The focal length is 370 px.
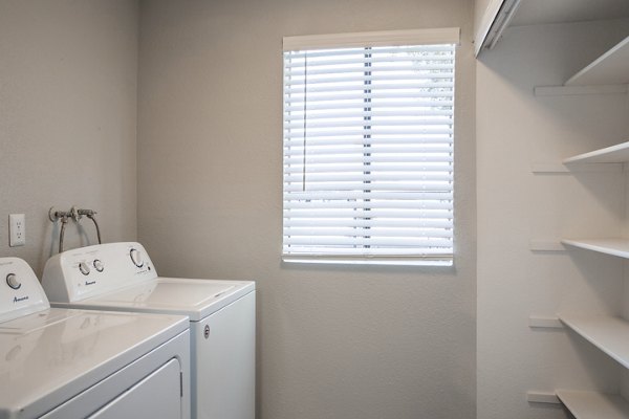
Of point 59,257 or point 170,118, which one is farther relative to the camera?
point 170,118

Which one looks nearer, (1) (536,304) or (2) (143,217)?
(1) (536,304)

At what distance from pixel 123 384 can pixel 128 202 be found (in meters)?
1.36

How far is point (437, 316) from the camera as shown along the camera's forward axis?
1.87m

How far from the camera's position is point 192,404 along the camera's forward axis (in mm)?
1259

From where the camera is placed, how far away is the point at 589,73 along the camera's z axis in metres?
1.56

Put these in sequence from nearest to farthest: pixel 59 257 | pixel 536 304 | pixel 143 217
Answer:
pixel 59 257
pixel 536 304
pixel 143 217

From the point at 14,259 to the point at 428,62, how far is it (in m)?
1.98

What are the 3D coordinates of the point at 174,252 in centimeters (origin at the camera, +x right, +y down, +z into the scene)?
(-79, 25, 209)

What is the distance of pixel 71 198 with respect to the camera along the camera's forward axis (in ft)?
5.51

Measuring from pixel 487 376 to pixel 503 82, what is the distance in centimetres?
144

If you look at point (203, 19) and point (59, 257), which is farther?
point (203, 19)

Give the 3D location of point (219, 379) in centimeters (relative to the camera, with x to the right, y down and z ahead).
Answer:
(-36, 66, 142)

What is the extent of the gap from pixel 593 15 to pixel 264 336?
2.20m

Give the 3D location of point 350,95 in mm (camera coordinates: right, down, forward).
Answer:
(188, -592, 1925)

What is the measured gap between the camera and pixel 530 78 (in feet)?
5.78

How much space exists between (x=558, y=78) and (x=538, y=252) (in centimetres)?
83

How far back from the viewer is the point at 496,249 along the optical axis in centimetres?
181

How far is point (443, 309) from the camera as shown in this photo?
187cm

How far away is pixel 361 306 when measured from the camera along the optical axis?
6.31 feet

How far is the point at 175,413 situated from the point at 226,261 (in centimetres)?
96

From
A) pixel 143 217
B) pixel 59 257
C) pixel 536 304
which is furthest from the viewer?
pixel 143 217

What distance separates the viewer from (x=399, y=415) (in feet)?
6.23
